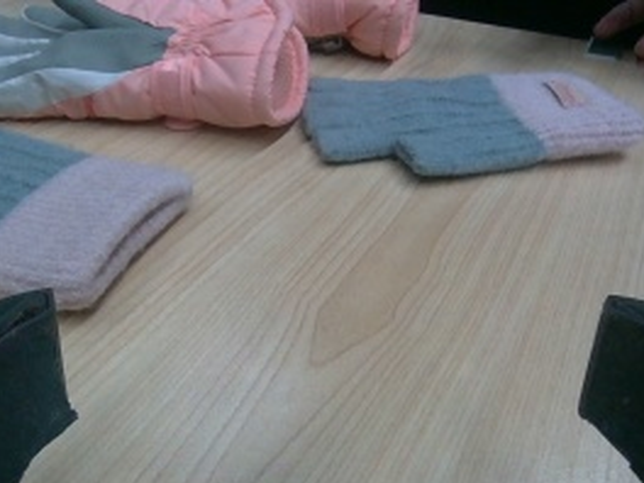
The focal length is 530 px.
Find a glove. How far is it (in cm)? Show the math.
Pixel: (469, 125)
Endpoints: (306, 129), (642, 120)
Size in pixels = sqrt((642 - 306)**2 + (129 - 120)**2) = 336 px
Actual size ~ 15.7 cm
Distance from the camera = focal length * actual size / size in pixels = 530 * 15.7 / 336 = 24.8 cm
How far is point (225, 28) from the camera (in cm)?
25.9
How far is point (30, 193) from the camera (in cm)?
20.5
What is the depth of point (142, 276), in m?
0.190
